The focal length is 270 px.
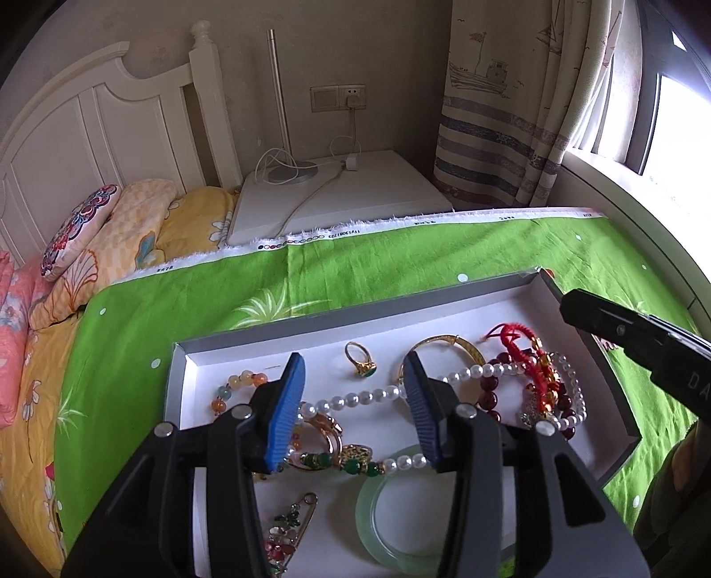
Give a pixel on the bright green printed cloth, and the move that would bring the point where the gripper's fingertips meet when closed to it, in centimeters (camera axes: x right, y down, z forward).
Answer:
(356, 262), offset (0.2, -6.1, 11.2)

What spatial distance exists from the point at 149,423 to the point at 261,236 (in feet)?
1.528

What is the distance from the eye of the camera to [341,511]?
0.114 m

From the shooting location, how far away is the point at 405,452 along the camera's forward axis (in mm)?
120

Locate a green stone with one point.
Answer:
(361, 360)

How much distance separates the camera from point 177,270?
25.4 centimetres

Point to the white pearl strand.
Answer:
[360, 396]

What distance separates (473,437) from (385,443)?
3.65 inches

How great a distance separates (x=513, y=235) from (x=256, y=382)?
29.6 cm

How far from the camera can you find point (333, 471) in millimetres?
130

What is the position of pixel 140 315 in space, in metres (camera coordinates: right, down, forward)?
(-0.214, 0.023, 0.212)

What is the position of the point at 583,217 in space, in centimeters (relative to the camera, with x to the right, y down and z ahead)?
(36.5, -12.0, 31.0)

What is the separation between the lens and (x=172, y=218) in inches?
24.63

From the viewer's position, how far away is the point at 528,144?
468 millimetres

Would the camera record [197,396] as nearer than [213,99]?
Yes

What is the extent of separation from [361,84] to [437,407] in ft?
2.988

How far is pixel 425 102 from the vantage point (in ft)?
2.441

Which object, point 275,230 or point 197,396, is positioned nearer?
point 197,396

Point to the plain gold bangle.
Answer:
[462,345]

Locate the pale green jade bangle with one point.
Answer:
(378, 525)

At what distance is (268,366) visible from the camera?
0.576 ft

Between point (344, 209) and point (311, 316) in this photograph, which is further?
point (344, 209)

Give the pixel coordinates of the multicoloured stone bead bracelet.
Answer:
[236, 387]
